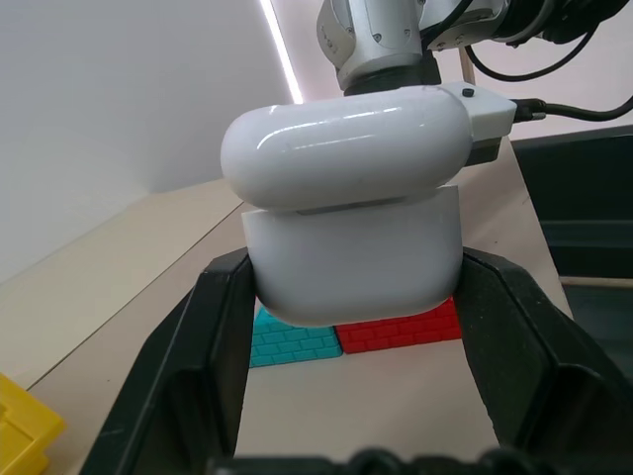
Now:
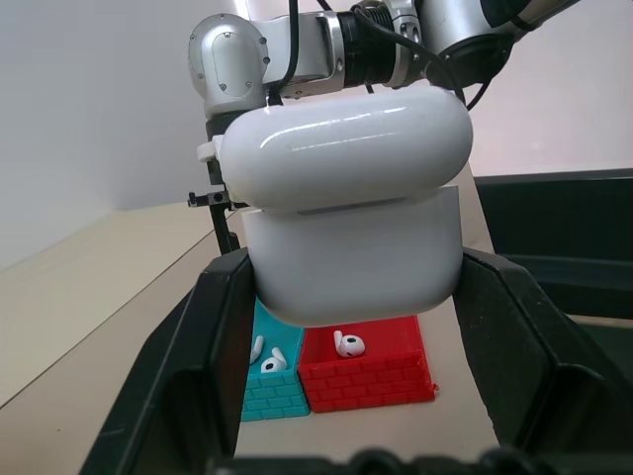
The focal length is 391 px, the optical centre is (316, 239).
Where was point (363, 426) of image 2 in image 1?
[395, 363]
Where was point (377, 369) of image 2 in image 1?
hidden
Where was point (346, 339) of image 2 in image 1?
hidden
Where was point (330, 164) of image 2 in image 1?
moved
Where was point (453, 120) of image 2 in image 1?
on the gripper
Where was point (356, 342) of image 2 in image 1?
hidden
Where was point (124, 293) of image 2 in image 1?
[161, 263]
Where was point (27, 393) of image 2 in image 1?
[78, 351]
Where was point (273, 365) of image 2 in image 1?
hidden
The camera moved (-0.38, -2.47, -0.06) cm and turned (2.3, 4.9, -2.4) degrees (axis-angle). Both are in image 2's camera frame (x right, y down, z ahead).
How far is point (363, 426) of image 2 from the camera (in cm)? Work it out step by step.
Match in image 1: (395, 363)
Lens distortion: small
With the camera's turn undone = (395, 363) rotated by (-2.3, -4.9, 2.4) degrees = (356, 381)
Disparity in y = 381 - 426 = -45 px
Pixels from centre = 381 - 239 = 142 px
Depth = (focal length * move down - pixels from centre * move ahead) / disparity = (391 * (-2.47) - 142 * (-0.06)) / (-45) = (-965.77 - (-8.52)) / (-45) = -957.25 / (-45) = 21.3 cm
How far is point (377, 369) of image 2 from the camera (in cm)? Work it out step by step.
Match in image 1: hidden, so can't triangulate
Estimated depth ~ 21.1 cm
